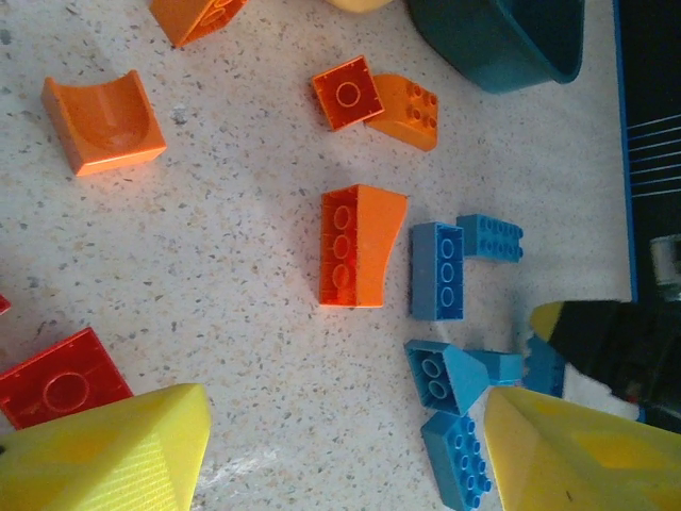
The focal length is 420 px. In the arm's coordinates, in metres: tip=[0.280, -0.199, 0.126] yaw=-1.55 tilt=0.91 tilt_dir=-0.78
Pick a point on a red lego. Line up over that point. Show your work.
Red lego: pixel (69, 378)
Spot straight below the gripper: (169, 356)
Gap right in the image ≈ -0.039 m
Gap up in the image ≈ -0.001 m
Image right, in the arm's axes = (cos(yaw), sin(yaw)) = (cos(-1.55), sin(-1.55)) = (0.021, -1.000)
Image up, in the arm's axes = (-sin(yaw), cos(yaw)) = (1.000, 0.021)
Move = gap right × image right + gap up × image up = -0.039 × (0.021, -1.000) + (-0.001) × (1.000, 0.021) = (-0.002, 0.039) m
Target = tip + move = (0.280, -0.199) + (-0.002, 0.039) = (0.278, -0.160) m
Distance to move = √((-0.002)² + 0.039²) = 0.039 m
Lined up already (within 0.02 m)? 0.039 ≥ 0.02, so no
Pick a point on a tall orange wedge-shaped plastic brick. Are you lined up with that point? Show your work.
Tall orange wedge-shaped plastic brick: pixel (363, 217)
Spot straight below the gripper: (169, 356)
Gap right in the image ≈ 0.083 m
Gap up in the image ≈ 0.067 m
Image right, in the arm's axes = (cos(yaw), sin(yaw)) = (cos(-1.55), sin(-1.55)) = (0.021, -1.000)
Image up, in the arm's axes = (-sin(yaw), cos(yaw)) = (1.000, 0.021)
Move = gap right × image right + gap up × image up = 0.083 × (0.021, -1.000) + 0.067 × (1.000, 0.021) = (0.069, -0.082) m
Target = tip + move = (0.280, -0.199) + (0.069, -0.082) = (0.349, -0.281) m
Distance to move = √(0.069² + (-0.082)²) = 0.107 m
Lined up (within 0.02 m)? 0.107 ≥ 0.02, so no
